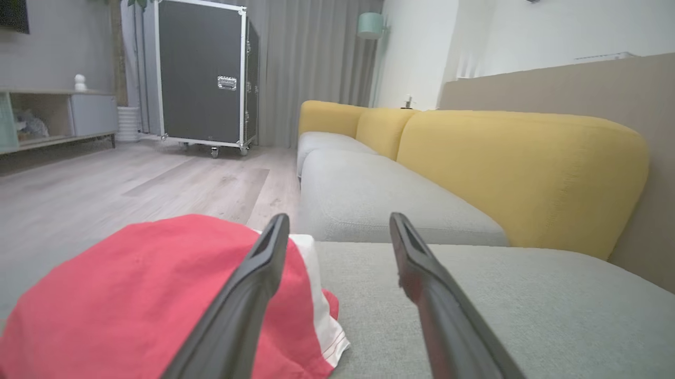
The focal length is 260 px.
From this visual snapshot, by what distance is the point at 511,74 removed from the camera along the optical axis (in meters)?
1.204

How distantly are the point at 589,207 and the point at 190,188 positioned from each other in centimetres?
184.7

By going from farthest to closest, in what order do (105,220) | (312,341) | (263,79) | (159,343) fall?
1. (263,79)
2. (105,220)
3. (312,341)
4. (159,343)

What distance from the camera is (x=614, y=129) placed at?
0.626 metres

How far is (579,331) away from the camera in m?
0.286

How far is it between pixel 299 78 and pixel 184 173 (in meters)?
2.086

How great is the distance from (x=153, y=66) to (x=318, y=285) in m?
3.837

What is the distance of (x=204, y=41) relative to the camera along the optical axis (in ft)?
6.833

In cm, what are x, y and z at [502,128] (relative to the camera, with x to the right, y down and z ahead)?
(55.9, -24.8, 86.3)

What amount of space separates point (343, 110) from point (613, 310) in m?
2.608

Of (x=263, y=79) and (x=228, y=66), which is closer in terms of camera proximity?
(x=228, y=66)

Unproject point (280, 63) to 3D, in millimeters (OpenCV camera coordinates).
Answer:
(-717, -1733, 3212)

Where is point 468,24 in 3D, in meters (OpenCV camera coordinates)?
(0.867, -1.180, 1.668)

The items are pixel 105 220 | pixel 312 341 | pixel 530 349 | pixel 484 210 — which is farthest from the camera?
pixel 105 220

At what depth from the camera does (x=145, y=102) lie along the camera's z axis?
9.989 feet

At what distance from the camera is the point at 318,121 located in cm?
269.6

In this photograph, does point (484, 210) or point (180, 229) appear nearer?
point (180, 229)

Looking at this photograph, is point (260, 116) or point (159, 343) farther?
point (260, 116)

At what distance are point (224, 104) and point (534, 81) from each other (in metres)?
2.232

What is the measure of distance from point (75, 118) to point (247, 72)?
135.2cm

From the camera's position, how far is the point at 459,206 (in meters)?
0.829

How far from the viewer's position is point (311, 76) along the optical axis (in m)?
3.314

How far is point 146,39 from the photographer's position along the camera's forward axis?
9.303ft
